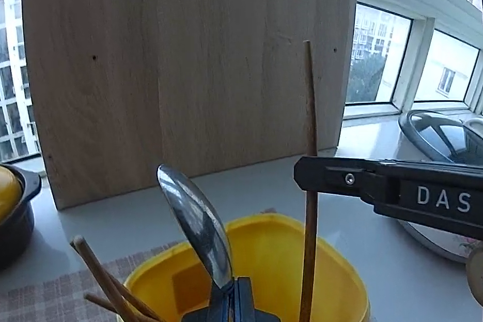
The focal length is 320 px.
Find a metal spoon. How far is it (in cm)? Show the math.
Pixel: (198, 226)
Endpoints: (183, 233), (217, 214)
Apparent size = sqrt((217 - 183)^2 + (233 - 214)^2) = 39 px
Actual size ≈ 1.4 cm
Distance from the camera = focal length * actual size / apparent size = 320 * 1.4 / 39 = 11.5 cm
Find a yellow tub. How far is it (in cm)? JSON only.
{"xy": [351, 292], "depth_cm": 19.7}
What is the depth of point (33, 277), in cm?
32.9
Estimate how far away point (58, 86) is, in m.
0.34
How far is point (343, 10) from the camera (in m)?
0.48
